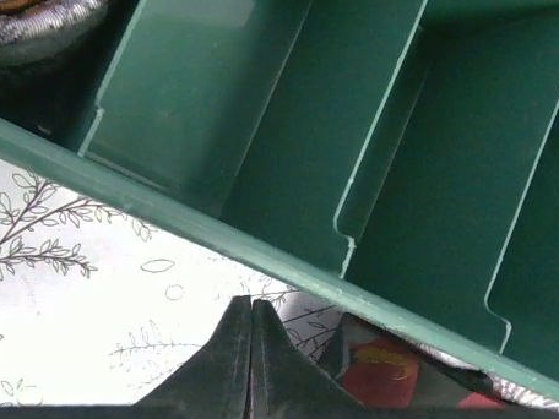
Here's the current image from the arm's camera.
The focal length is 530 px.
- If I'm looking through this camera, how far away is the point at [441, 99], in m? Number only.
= 0.204
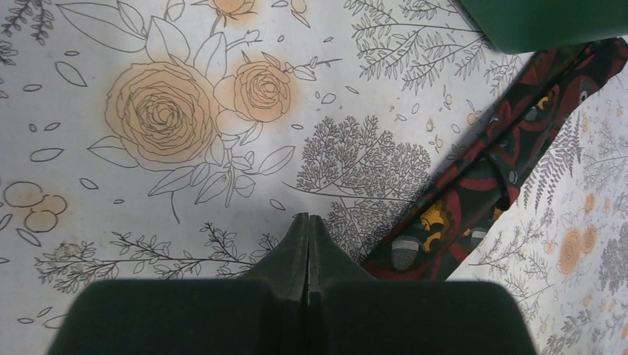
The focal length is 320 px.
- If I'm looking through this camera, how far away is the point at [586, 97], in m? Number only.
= 0.270
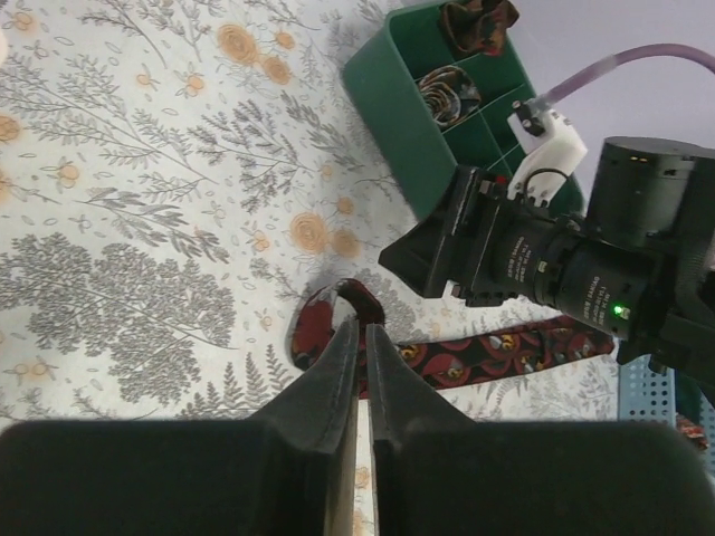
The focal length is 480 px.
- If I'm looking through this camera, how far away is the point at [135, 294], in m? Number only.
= 0.335
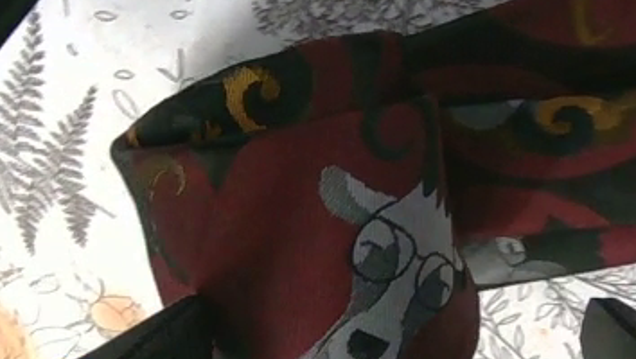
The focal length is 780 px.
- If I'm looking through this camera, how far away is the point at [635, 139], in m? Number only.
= 0.159
